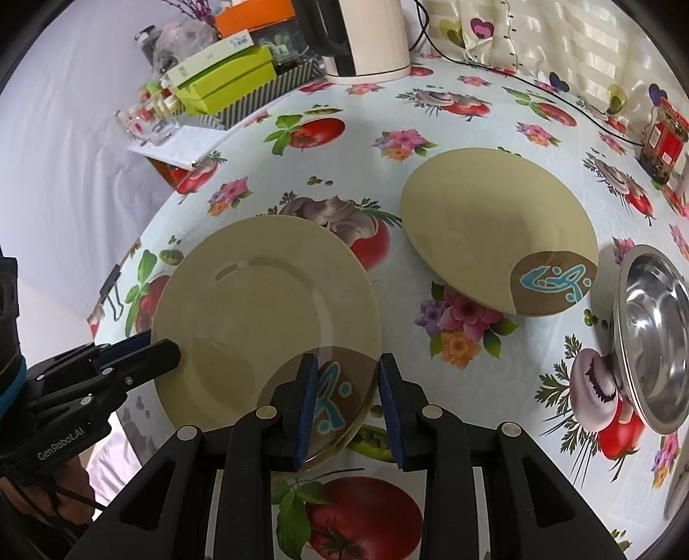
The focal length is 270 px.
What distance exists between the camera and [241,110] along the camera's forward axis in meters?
0.325

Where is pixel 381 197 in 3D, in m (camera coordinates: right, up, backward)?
(0.029, 0.074, -0.194)

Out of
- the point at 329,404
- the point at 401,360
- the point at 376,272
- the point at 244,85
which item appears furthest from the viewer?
the point at 244,85

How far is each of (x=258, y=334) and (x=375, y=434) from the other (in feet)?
0.279

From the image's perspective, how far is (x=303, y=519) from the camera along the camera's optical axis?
4.34 inches

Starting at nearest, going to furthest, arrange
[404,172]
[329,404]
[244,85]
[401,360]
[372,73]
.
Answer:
[329,404] → [401,360] → [404,172] → [372,73] → [244,85]

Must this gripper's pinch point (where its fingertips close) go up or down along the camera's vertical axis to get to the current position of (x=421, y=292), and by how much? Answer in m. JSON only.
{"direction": "up", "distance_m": 0.037}

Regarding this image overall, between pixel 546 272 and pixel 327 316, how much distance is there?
0.443 feet

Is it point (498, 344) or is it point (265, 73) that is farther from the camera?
point (265, 73)

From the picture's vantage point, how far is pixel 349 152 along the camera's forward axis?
228 mm

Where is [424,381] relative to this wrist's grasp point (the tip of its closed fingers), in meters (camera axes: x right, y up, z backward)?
(0.042, -0.011, -0.004)

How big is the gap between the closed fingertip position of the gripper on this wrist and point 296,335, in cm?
3.1

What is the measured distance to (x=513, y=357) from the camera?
0.125 metres

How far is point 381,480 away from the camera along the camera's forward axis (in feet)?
0.375

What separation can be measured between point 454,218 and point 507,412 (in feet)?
0.415

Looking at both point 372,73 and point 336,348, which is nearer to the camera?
point 336,348

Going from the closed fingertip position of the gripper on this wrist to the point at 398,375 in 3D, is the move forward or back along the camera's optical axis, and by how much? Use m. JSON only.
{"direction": "back", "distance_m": 0.029}

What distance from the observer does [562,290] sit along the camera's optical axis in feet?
0.379

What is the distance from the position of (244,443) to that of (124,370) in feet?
0.316

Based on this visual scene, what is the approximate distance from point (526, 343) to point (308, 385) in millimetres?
124

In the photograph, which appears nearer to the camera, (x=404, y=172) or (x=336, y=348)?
(x=336, y=348)

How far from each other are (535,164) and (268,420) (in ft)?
0.818

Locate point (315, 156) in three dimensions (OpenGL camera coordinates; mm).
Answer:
(-28, 135, -236)

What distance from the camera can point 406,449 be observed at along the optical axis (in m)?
0.066

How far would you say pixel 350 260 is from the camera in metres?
0.138

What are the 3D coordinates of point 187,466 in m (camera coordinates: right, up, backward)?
(-0.043, -0.047, -0.052)

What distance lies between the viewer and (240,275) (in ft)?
0.513
